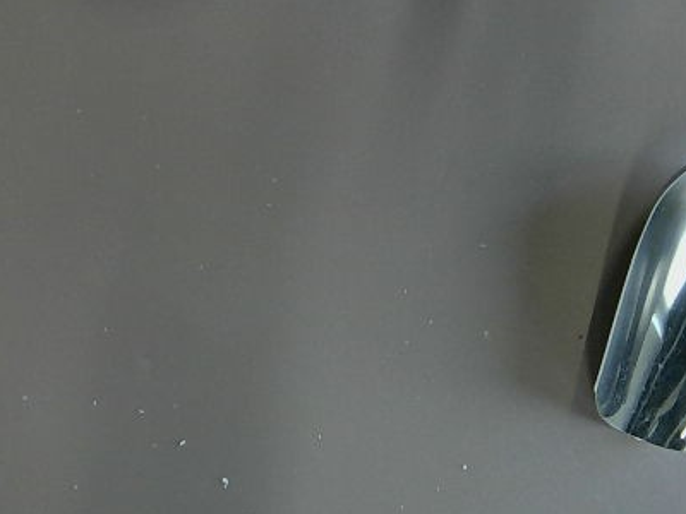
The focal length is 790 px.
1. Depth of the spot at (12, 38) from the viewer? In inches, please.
14.9
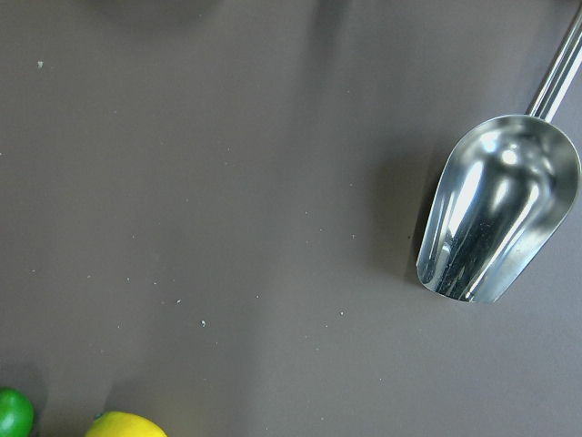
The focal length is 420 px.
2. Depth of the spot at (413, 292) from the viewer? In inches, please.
13.5
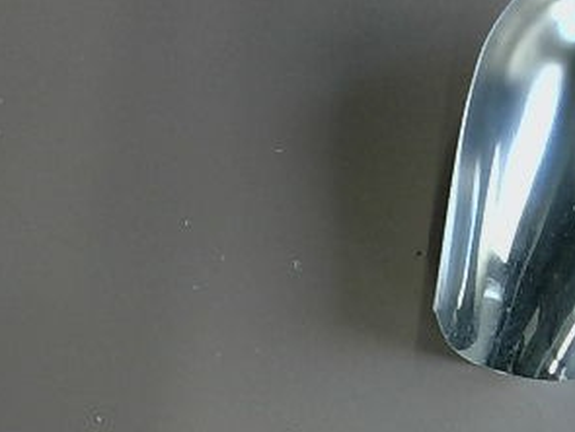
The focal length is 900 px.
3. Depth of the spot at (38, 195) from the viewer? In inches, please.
13.1
